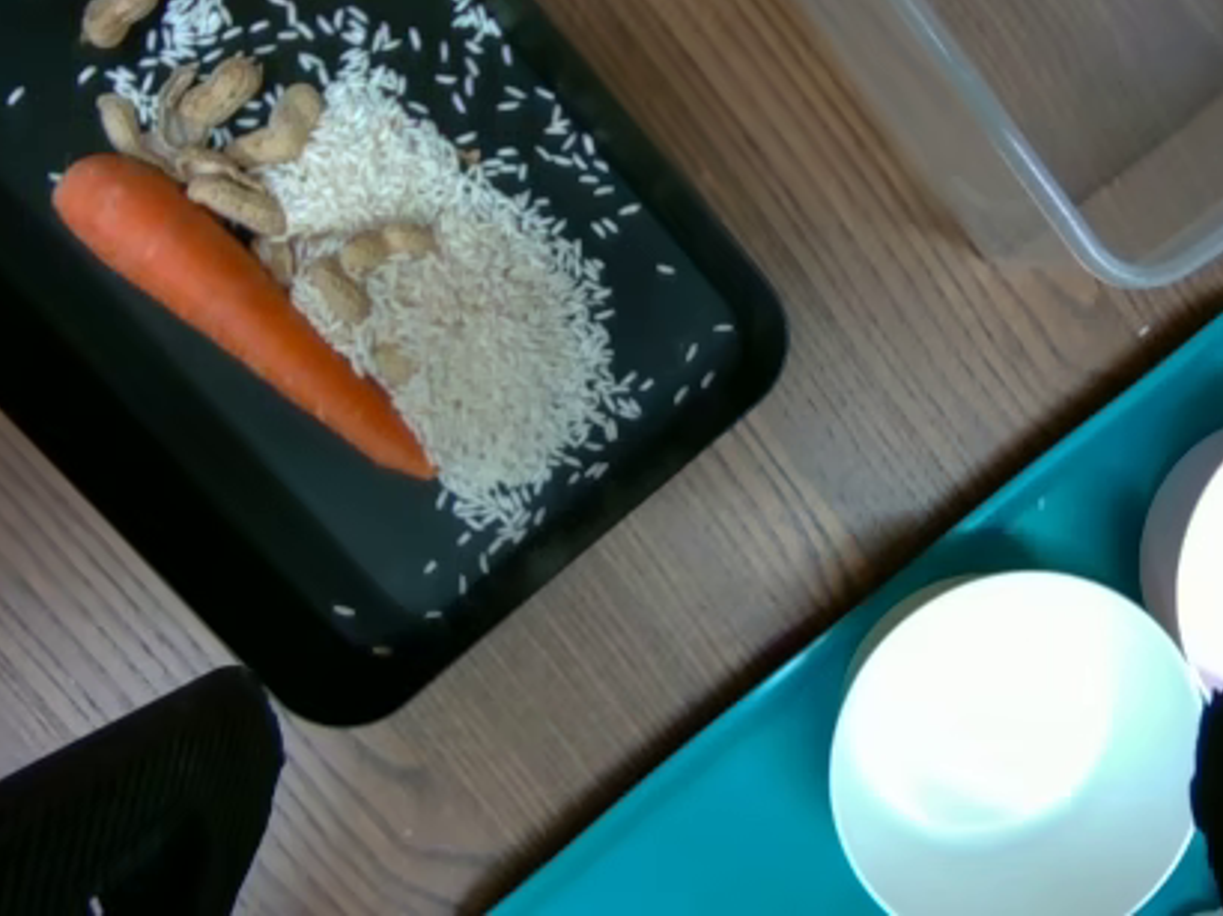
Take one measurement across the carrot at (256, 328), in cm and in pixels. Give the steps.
Real size ≈ 13.3 cm
Endpoints: (73, 164), (422, 476)
Size in pixels = √((422 - 73)² + (476 - 164)²) = 468 px
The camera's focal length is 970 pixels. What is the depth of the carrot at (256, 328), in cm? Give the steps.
Distance from the camera = focal length × real size / size in pixels = 970 × 13.3 / 468 = 27.6 cm
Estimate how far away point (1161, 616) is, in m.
0.318
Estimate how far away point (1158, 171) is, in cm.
32.5
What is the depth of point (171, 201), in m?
0.283
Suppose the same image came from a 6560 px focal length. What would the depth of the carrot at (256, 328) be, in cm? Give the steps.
Distance from the camera = focal length × real size / size in pixels = 6560 × 13.3 / 468 = 186.4 cm
